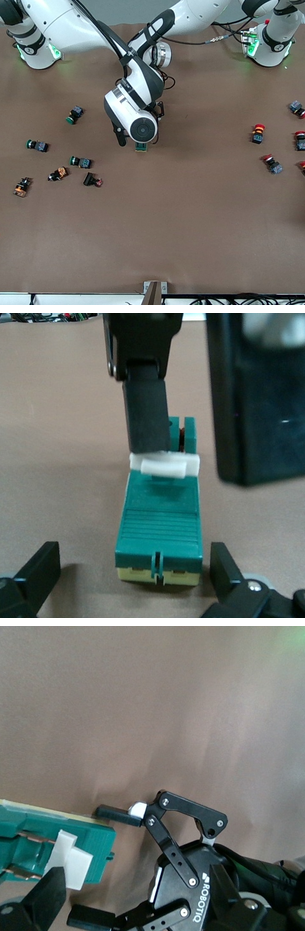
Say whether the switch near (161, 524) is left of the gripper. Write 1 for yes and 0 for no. 0
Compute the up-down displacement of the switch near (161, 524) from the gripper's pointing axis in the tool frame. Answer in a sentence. It's 3.1 centimeters up.
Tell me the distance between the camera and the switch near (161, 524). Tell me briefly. 13.6 centimeters.
